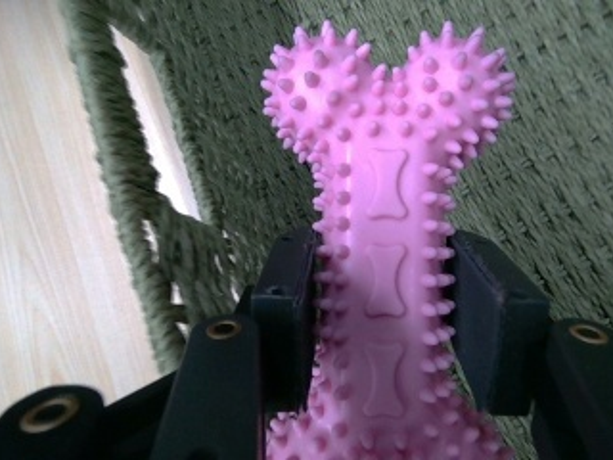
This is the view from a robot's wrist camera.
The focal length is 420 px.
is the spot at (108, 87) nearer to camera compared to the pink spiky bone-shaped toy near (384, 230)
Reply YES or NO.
NO
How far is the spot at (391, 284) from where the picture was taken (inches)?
2.9 in
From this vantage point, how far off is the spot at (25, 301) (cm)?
27.7 cm
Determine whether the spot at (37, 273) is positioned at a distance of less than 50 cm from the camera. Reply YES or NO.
YES
